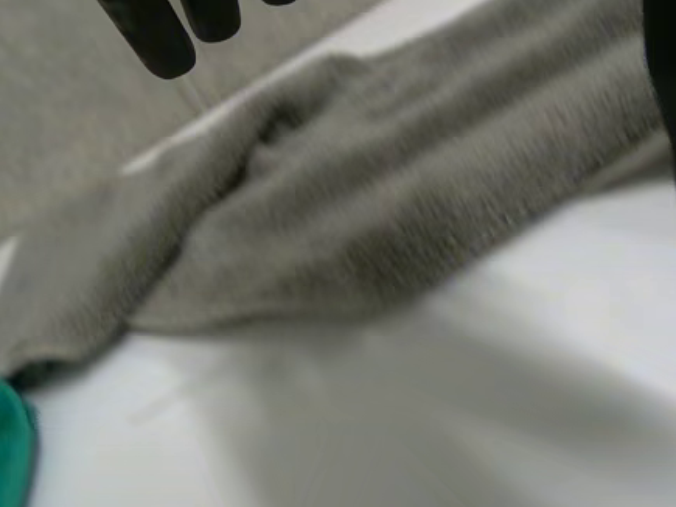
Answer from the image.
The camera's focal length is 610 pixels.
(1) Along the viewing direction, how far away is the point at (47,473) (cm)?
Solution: 22.9 cm.
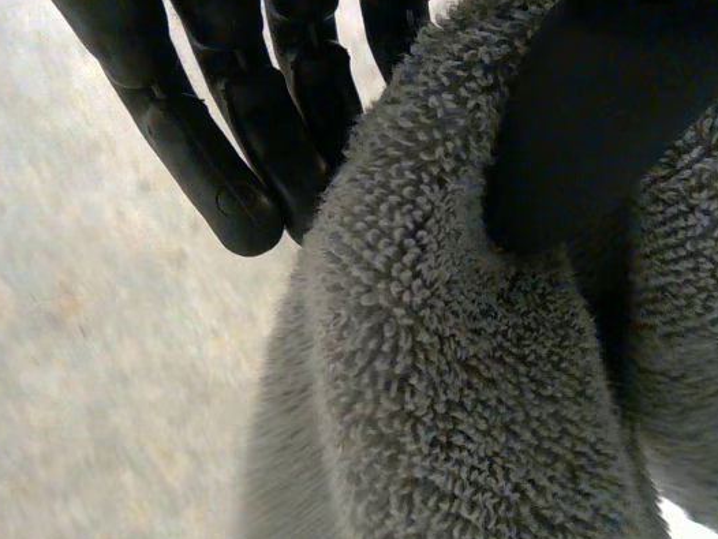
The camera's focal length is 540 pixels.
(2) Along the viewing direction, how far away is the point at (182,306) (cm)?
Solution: 55.7 cm.
